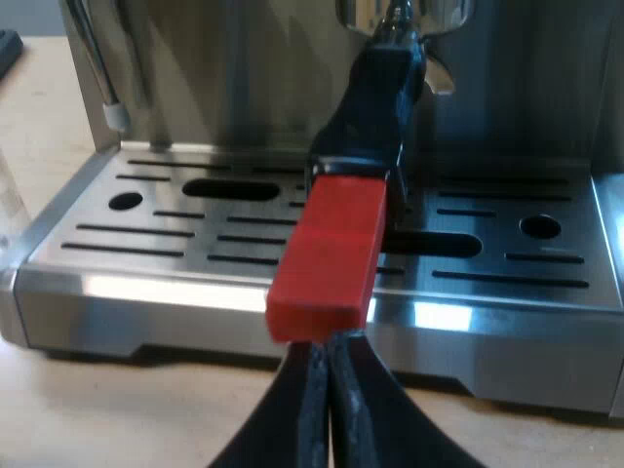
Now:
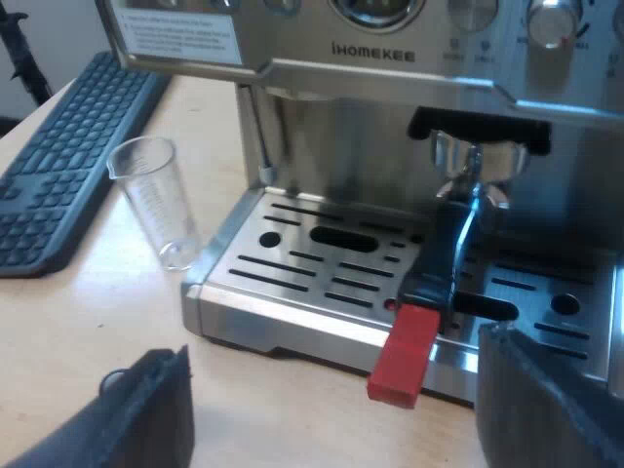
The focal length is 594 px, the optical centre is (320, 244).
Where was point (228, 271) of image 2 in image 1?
[61, 246]
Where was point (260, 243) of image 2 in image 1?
[111, 207]
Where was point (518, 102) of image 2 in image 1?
out of view
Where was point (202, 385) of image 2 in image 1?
[33, 421]
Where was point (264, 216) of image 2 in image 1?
[117, 176]
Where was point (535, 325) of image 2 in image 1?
[506, 255]
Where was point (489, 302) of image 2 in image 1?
[438, 237]
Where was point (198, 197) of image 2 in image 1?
[38, 183]
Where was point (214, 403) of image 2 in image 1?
[51, 444]
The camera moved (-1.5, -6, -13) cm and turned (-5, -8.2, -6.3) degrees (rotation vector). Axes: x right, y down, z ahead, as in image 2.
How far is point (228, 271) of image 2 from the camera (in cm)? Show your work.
In image 1: (61, 246)
Lens distortion: small
With the camera's turn undone = (61, 246) rotated by (5, 8.2, 6.3) degrees = (160, 173)
Shift in y = 173 - 271 = -98 px
Pixels from centre = 173 - 244 = -71 px
Depth = (focal length · move down - pixels from centre · move ahead) / shift = (594 · (-6) - (-71) · (-13)) / (-98) = (-3564 - 923) / (-98) = -4487 / (-98) = 45.8 cm
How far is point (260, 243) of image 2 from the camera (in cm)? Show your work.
In image 1: (111, 207)
Lens distortion: small
With the camera's turn undone = (111, 207) rotated by (5, 8.2, 6.3) degrees = (209, 139)
Shift in y = 139 - 243 = -104 px
Pixels from centre = 139 - 244 = -105 px
Depth = (focal length · move down - pixels from centre · move ahead) / shift = (594 · (-6) - (-105) · (-13)) / (-104) = (-3564 - 1365) / (-104) = -4929 / (-104) = 47.4 cm
